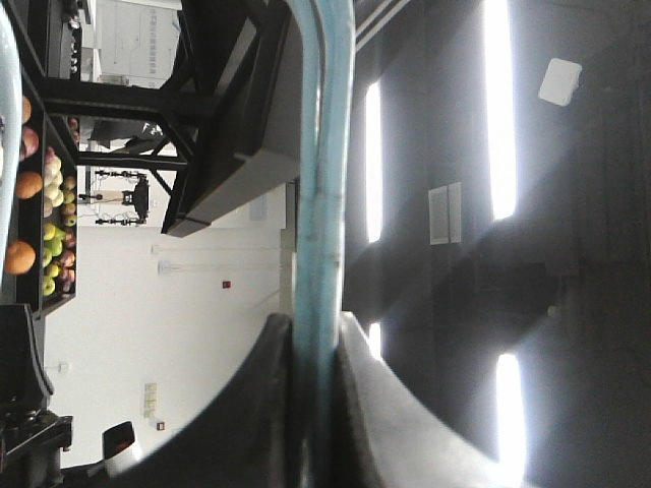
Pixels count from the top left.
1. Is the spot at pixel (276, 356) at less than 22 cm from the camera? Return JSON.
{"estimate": true}
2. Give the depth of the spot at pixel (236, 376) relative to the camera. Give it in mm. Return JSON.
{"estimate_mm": 88}
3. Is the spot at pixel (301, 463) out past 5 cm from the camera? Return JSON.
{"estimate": true}
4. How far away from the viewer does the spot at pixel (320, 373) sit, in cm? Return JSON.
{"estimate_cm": 10.3}
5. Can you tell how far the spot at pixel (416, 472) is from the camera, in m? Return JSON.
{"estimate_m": 0.063}
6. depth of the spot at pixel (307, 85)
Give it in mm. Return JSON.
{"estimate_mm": 94}
